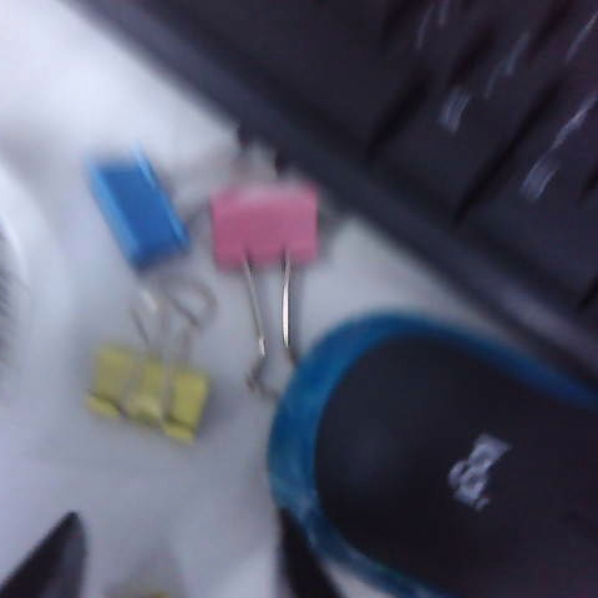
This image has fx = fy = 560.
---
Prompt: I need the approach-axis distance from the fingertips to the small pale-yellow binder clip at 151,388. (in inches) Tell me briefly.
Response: Something like 1.4 inches.

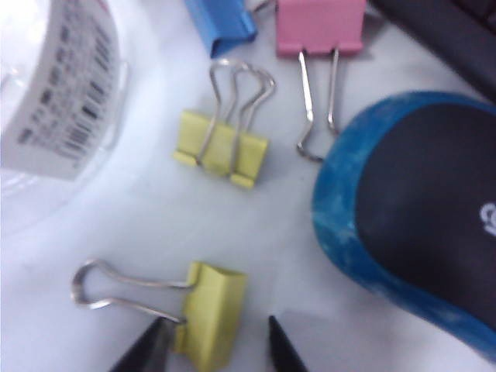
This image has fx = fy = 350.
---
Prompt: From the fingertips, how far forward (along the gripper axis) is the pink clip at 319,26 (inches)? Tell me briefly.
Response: Close to 2.0 inches.

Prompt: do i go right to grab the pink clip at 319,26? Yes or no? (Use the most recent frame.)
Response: Yes.

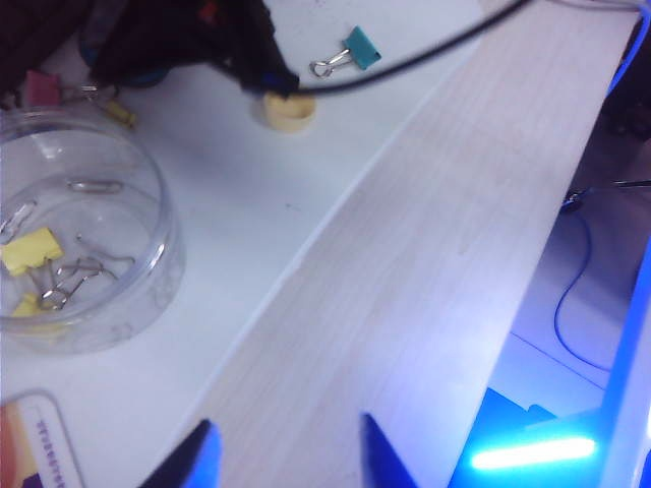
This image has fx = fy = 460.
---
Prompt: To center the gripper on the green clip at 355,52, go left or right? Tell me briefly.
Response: Easy: right.

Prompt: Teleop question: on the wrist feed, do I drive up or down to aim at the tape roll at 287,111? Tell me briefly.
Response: Go up to aim at the tape roll at 287,111.

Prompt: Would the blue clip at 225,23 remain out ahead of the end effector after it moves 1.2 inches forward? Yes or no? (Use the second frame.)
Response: Yes.

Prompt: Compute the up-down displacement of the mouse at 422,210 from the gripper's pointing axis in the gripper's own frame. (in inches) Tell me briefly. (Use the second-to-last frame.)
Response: Move 1.5 inches up.

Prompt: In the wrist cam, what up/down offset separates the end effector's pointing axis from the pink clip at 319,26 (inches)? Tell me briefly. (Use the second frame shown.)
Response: 2.6 inches up in the wrist view.

